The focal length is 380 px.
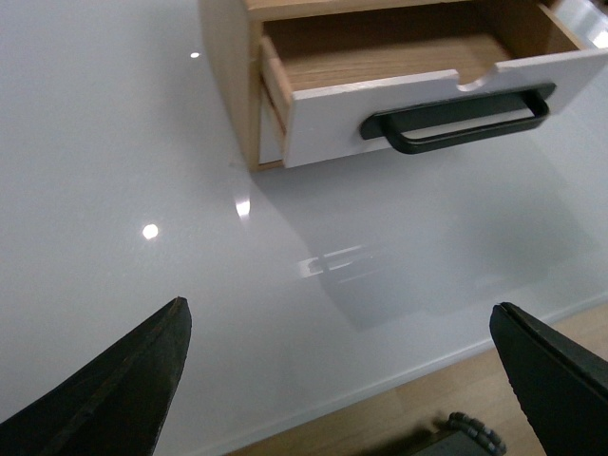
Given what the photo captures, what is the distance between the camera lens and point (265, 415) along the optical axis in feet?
1.123

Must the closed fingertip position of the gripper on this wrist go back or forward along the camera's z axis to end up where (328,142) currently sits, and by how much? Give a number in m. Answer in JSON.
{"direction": "forward", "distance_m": 0.210}

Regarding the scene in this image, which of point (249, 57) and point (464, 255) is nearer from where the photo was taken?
point (249, 57)

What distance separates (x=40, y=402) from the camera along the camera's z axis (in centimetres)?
6.4

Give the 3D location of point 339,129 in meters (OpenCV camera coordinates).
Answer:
(0.029, -0.083, 0.303)

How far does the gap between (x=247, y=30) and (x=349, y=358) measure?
31.0 cm

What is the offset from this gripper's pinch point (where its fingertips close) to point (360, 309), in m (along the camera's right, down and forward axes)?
(0.052, 0.060, 0.307)

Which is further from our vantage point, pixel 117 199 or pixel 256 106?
pixel 117 199

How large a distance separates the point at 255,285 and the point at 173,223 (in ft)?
0.383

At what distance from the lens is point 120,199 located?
16.89 inches

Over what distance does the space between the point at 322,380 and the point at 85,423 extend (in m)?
0.328

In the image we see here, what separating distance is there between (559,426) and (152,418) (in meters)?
0.087

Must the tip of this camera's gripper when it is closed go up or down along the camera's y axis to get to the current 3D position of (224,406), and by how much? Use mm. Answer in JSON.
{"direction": "down", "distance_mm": 135}

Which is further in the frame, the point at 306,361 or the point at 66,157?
the point at 66,157

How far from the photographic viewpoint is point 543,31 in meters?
0.385

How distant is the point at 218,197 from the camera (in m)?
0.449

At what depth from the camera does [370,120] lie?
0.302 metres

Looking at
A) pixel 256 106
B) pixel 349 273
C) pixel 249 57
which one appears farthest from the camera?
pixel 349 273

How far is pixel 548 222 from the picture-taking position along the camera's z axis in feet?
1.654

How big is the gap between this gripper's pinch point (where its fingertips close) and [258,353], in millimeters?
289

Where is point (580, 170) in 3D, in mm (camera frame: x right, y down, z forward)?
(415, -94, 563)

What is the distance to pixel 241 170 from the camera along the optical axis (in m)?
0.472

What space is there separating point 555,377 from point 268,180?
41.4 centimetres

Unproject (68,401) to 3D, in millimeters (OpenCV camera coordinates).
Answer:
(-40, 29, 64)

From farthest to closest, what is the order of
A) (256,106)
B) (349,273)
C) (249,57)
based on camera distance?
1. (349,273)
2. (256,106)
3. (249,57)

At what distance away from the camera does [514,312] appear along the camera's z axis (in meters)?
0.094

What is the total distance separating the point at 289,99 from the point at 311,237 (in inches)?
7.84
